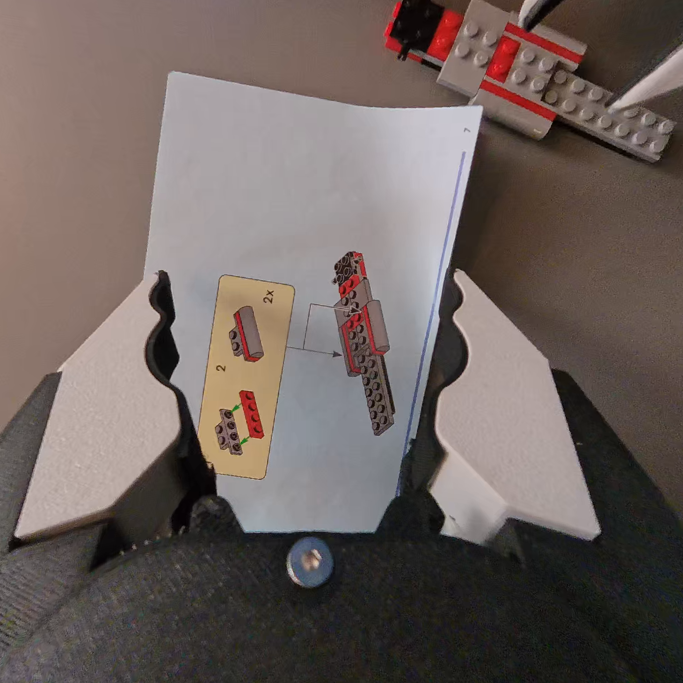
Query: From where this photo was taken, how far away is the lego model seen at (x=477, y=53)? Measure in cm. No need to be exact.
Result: It's 14 centimeters away.
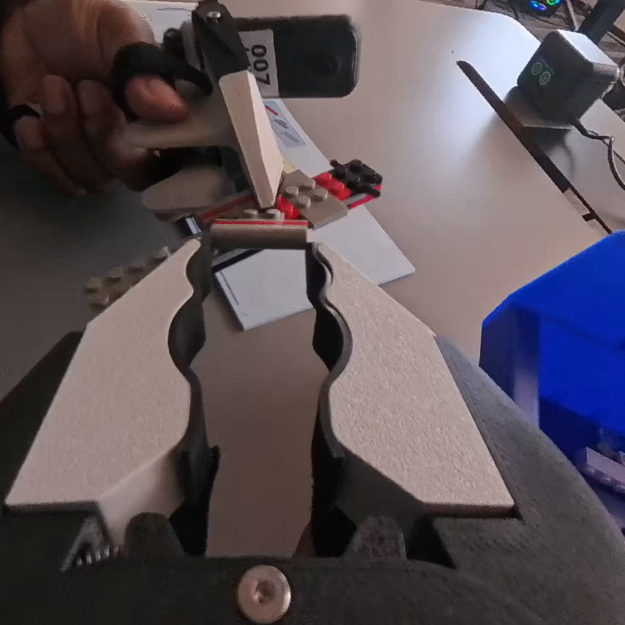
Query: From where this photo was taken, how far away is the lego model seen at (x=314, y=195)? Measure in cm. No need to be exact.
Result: It's 17 centimeters away.
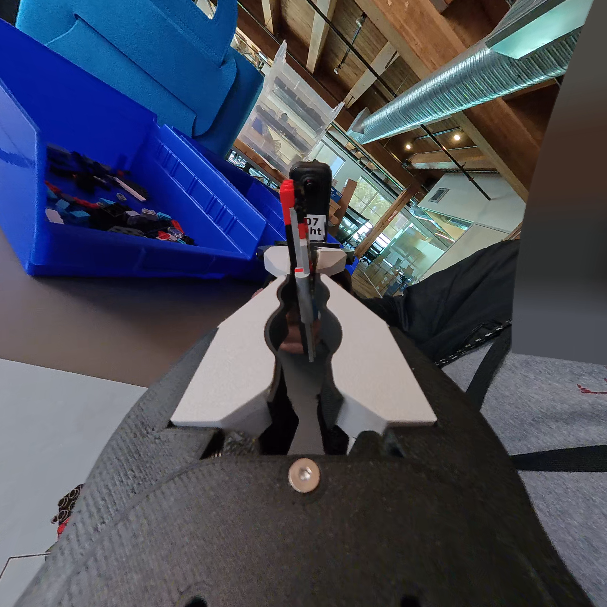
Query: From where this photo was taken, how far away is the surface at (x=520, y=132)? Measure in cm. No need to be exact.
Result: It's 315 centimeters away.
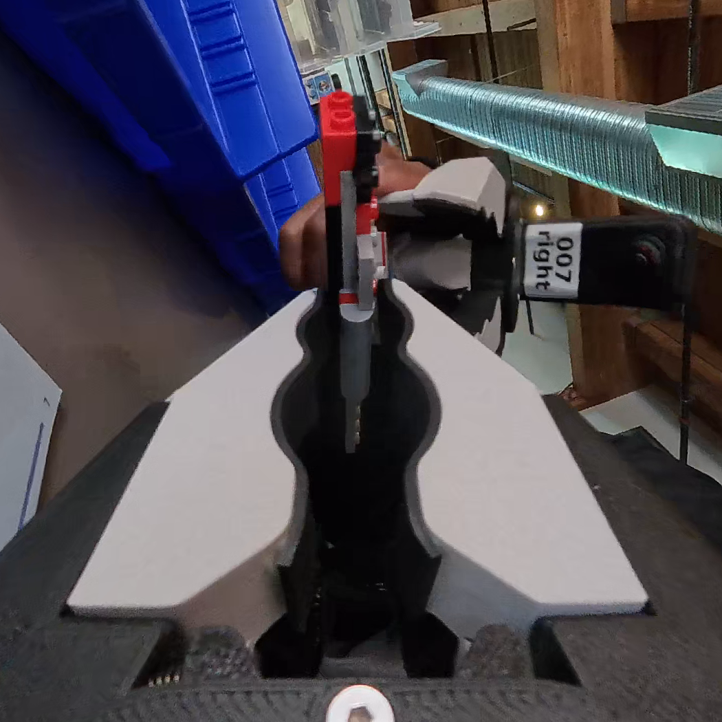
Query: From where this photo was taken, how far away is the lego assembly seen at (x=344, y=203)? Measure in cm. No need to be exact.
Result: It's 12 centimeters away.
